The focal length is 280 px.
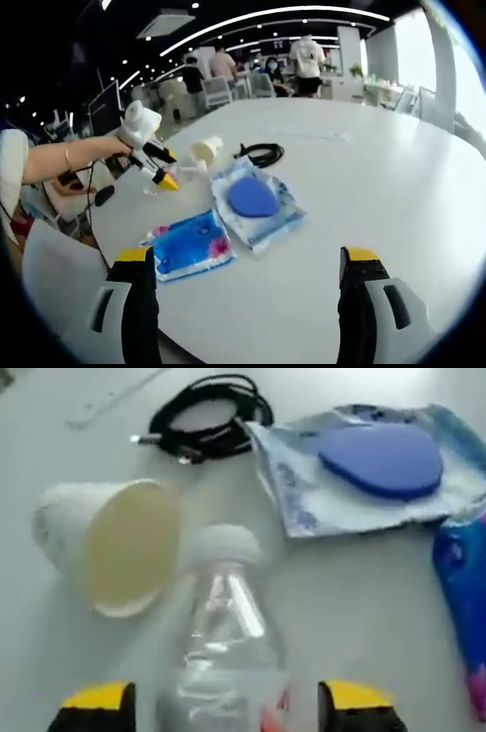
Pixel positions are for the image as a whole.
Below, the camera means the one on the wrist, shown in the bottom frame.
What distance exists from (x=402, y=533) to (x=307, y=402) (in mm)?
150

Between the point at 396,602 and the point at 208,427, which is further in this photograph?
the point at 208,427

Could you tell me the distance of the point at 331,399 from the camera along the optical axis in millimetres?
233

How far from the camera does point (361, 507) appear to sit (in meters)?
0.164

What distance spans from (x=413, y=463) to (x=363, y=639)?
0.134m

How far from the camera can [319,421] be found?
0.669 feet

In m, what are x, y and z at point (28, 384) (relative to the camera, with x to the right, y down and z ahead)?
(-0.477, -0.392, 0.420)

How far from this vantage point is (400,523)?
16.5 cm

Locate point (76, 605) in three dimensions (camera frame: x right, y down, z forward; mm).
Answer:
(-110, 36, 161)

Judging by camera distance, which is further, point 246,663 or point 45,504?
point 45,504

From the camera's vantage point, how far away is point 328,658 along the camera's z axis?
13.4 cm

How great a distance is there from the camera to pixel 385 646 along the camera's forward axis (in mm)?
133

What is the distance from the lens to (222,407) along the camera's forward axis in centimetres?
23.8

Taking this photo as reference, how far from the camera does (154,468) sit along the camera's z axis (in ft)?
0.684

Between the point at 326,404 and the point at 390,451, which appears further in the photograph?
the point at 326,404

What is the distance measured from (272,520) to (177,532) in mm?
60
